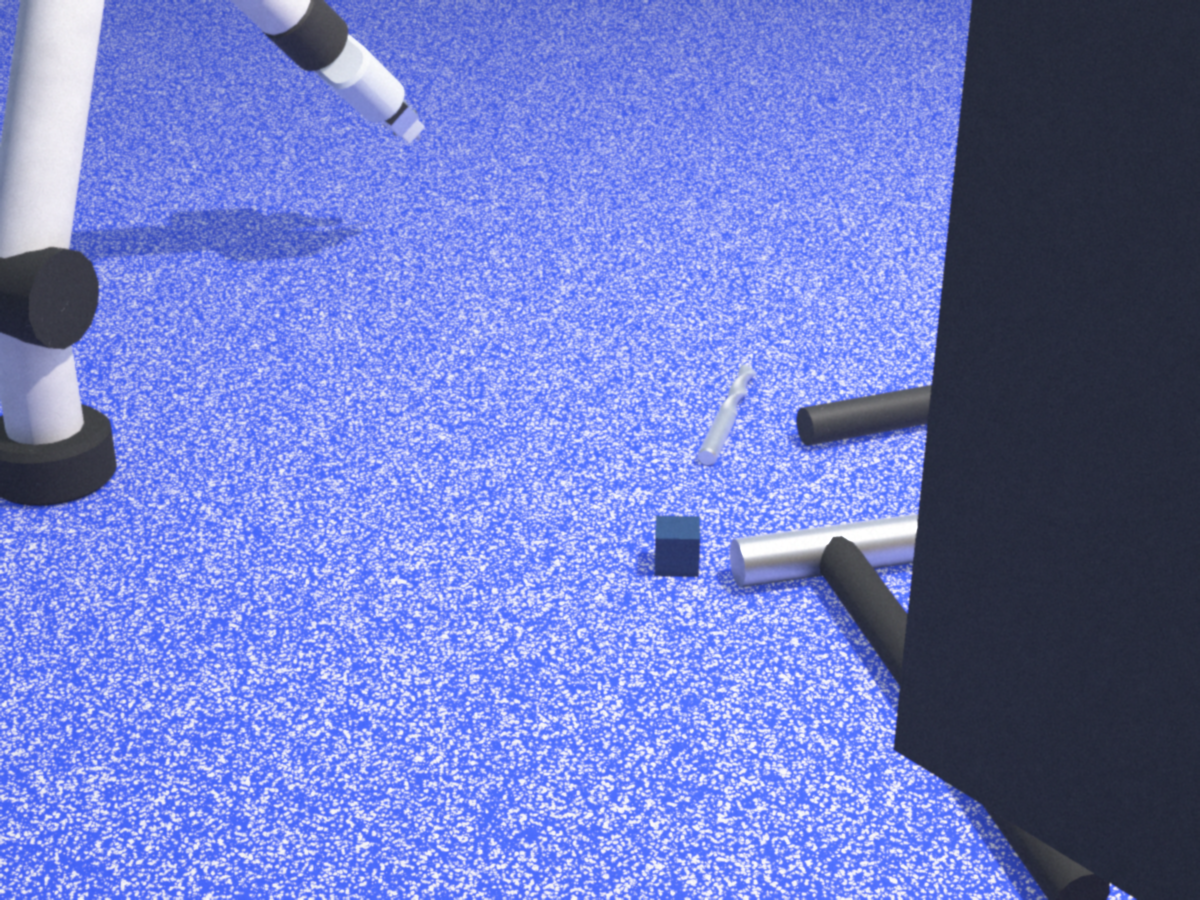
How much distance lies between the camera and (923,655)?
654mm

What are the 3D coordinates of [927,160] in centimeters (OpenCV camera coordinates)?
(29.7, -26.3, 157.8)

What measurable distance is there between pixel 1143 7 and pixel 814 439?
23.35 inches

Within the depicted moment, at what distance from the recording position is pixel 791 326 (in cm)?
125.4

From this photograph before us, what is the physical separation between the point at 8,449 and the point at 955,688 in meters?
0.61

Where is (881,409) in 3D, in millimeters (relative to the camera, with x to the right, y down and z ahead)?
(177, -25, 1092)

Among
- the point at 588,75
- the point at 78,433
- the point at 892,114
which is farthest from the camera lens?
the point at 588,75

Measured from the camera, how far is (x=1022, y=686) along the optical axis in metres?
0.62

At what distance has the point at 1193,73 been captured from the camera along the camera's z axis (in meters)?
0.49

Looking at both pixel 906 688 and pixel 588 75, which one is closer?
pixel 906 688

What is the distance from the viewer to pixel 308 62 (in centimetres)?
123.2

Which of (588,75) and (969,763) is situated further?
(588,75)

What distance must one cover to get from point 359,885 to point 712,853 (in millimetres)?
153

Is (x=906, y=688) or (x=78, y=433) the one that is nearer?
(x=906, y=688)

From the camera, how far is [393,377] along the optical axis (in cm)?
117.8

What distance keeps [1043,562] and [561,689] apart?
0.33m

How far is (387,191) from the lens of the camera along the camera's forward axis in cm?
150.1

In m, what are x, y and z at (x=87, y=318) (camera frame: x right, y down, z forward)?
(-0.296, -0.076, 1.004)

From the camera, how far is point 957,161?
56.9 cm

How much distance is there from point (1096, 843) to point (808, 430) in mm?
493

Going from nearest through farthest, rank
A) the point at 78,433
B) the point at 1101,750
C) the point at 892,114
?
the point at 1101,750 < the point at 78,433 < the point at 892,114

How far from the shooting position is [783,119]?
168.3cm

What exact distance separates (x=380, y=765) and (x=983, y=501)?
0.34m
